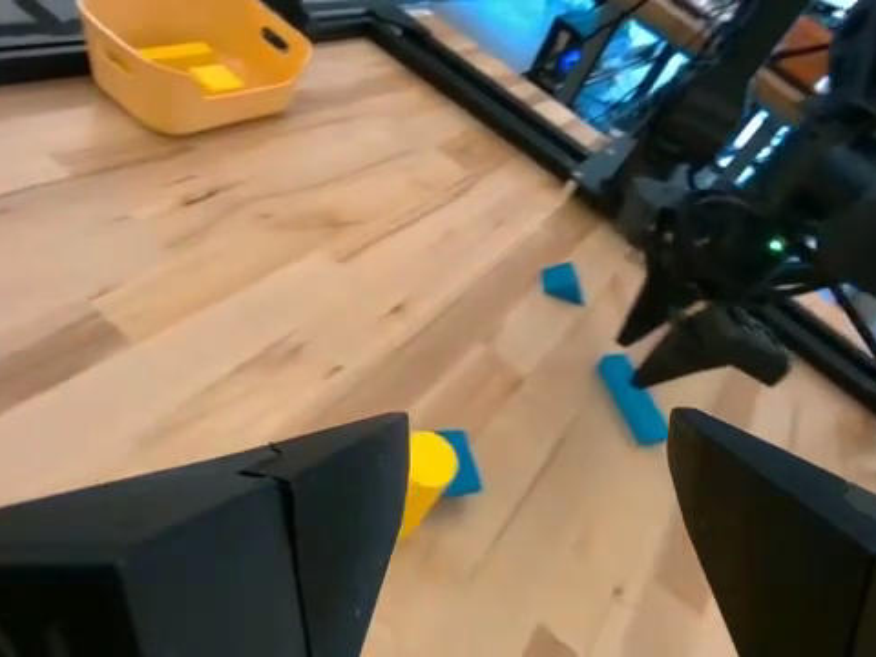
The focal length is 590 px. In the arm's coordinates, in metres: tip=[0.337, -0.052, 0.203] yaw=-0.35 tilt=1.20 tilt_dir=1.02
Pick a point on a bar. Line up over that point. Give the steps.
Bar: at (632, 396)
Where the gripper would land: below the picture
Gap right in the picture ≈ 0.215 m
Gap up in the picture ≈ 0.233 m
Picture right, in the arm's axes = (cos(yaw), sin(yaw)) = (cos(-0.35), sin(-0.35)) = (0.939, -0.343)
Picture up, in the arm's axes = (-sin(yaw), cos(yaw)) = (0.343, 0.939)
Move = gap right × picture right + gap up × picture up = 0.215 × (0.939, -0.343) + 0.233 × (0.343, 0.939) = (0.282, 0.145) m
Goal = tip + move = (0.337, -0.052) + (0.282, 0.145) = (0.619, 0.093) m
Length of the move = √(0.282² + 0.145²) = 0.317 m
Lined up before moving (within 0.02 m)? 0.317 ≥ 0.02, so no
